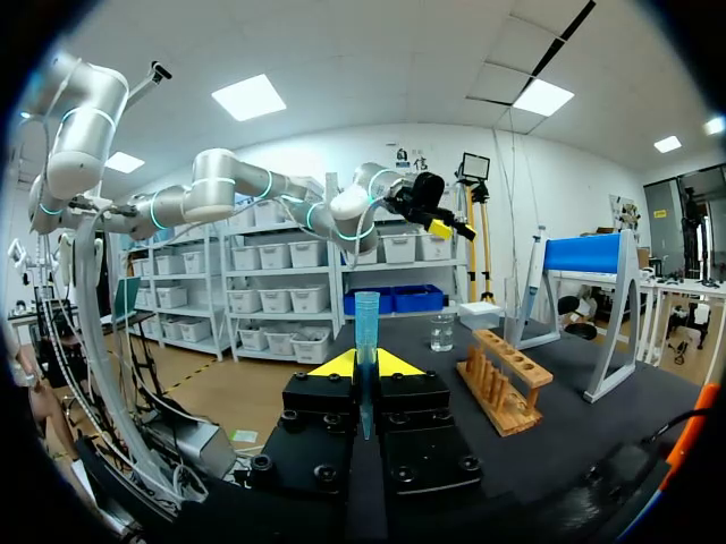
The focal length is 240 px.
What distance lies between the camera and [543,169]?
2431 mm

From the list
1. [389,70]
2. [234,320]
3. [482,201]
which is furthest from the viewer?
[234,320]

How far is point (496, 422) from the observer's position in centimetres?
24.4

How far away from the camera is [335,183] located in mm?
2036

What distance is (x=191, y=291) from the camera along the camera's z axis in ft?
8.64

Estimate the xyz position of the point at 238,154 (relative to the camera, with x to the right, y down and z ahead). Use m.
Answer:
(-1.738, -1.483, 2.637)

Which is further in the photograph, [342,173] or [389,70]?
[342,173]

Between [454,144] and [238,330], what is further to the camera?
[454,144]

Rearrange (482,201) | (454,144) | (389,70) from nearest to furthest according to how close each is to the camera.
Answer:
1. (389,70)
2. (482,201)
3. (454,144)

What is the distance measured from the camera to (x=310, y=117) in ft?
7.52

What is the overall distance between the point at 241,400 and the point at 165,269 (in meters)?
1.96

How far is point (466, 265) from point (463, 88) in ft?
5.87

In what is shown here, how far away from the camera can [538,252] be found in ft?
1.44

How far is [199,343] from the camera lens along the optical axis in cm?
219.5

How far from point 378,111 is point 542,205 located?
236.0cm

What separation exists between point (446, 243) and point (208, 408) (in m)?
2.32

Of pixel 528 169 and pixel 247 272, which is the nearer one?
pixel 247 272

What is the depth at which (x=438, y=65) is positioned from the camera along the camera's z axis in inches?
58.41

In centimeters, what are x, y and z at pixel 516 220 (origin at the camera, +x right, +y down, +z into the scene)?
(179.6, -53.6, 245.7)

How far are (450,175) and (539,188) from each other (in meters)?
1.30

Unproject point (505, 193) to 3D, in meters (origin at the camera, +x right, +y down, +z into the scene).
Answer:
(1.662, -0.866, 2.463)

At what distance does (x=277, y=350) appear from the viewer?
2.08 meters

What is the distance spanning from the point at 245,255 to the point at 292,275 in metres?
0.59
